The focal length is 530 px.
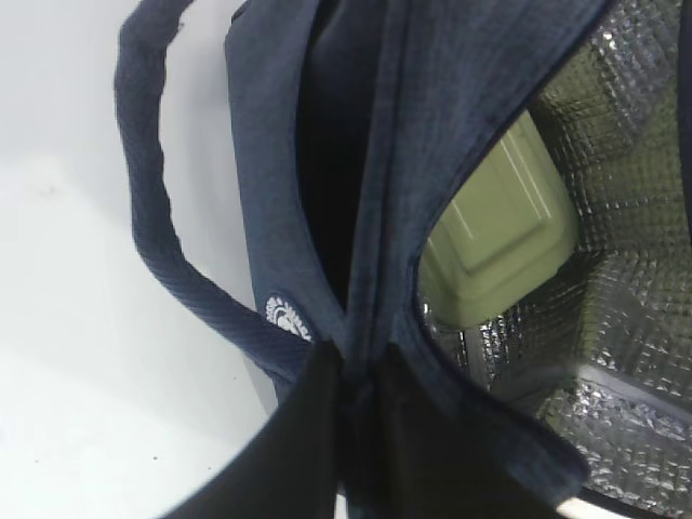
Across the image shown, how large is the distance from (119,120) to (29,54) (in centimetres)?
4.1

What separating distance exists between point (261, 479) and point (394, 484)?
17mm

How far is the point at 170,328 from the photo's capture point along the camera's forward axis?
0.230 metres

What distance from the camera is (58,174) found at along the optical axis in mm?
218

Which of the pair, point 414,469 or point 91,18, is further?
point 91,18

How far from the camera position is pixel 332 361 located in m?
0.106

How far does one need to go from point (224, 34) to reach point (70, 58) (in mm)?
68

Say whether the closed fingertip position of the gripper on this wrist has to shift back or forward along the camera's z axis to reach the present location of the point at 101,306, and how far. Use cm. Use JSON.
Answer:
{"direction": "forward", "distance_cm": 9.9}

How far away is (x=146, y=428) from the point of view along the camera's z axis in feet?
0.727

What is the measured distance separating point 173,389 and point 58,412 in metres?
0.043

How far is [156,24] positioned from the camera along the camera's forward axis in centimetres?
24.0

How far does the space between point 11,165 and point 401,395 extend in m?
0.193

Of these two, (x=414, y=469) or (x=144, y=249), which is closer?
(x=414, y=469)

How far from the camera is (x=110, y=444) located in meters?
0.215

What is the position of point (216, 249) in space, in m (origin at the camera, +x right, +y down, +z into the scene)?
(-0.059, 0.003, 0.242)

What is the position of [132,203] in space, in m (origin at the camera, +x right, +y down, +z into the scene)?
(-0.091, -0.016, 0.229)

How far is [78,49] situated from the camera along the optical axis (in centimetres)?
22.7

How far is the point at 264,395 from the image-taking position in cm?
24.5

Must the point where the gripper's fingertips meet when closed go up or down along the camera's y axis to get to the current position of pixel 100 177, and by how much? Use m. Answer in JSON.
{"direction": "up", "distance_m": 0.062}

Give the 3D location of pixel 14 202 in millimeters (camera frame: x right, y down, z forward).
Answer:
(-130, -15, 210)

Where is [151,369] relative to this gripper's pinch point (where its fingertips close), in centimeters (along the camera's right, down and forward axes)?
(-8.4, 1.8, 10.5)

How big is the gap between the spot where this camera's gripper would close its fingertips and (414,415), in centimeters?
3.6

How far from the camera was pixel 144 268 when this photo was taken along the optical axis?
8.98 inches

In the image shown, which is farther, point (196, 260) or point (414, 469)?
point (196, 260)

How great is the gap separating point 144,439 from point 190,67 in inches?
6.46
